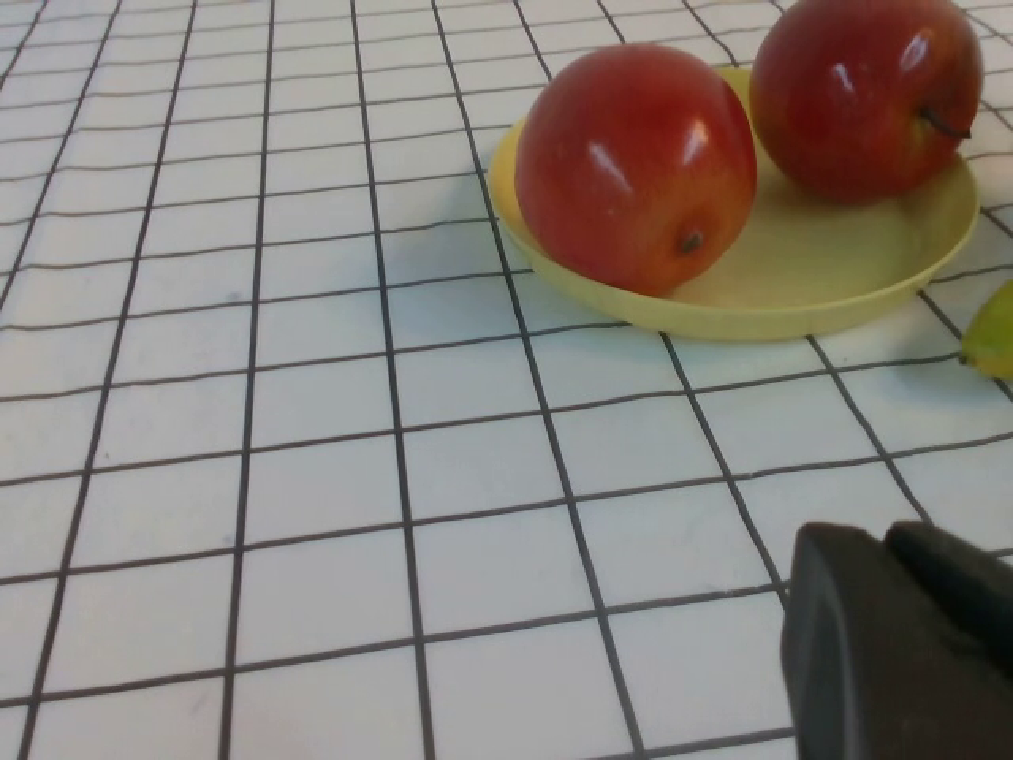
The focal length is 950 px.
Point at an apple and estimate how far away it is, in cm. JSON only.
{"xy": [635, 178], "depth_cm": 28.7}
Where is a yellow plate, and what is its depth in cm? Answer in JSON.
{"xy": [811, 268], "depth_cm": 34.2}
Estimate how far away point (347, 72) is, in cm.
48.3
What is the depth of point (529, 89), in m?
0.461
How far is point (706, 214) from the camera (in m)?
0.298
